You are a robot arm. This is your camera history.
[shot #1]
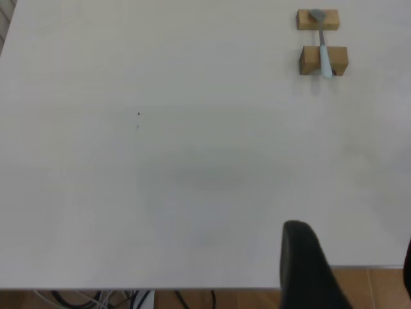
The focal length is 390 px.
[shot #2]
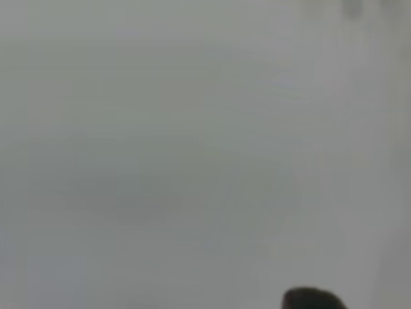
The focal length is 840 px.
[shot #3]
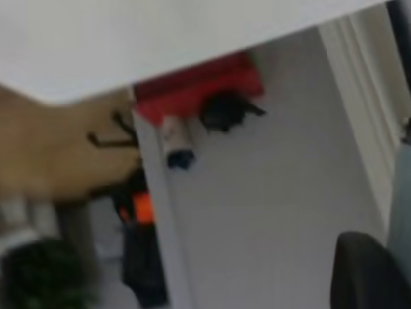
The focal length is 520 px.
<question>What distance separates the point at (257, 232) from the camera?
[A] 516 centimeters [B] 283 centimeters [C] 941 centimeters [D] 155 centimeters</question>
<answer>[D] 155 centimeters</answer>
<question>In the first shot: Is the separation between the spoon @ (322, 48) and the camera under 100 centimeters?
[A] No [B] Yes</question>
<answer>[B] Yes</answer>
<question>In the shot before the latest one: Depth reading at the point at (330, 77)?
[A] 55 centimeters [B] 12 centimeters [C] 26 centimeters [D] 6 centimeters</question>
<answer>[A] 55 centimeters</answer>
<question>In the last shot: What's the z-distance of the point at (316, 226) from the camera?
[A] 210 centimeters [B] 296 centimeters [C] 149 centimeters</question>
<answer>[C] 149 centimeters</answer>
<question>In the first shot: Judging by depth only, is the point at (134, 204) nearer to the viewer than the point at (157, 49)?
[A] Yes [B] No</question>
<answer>[A] Yes</answer>
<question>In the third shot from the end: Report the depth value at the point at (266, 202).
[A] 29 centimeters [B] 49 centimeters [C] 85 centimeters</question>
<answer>[B] 49 centimeters</answer>
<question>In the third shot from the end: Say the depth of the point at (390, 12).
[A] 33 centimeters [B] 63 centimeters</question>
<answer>[B] 63 centimeters</answer>
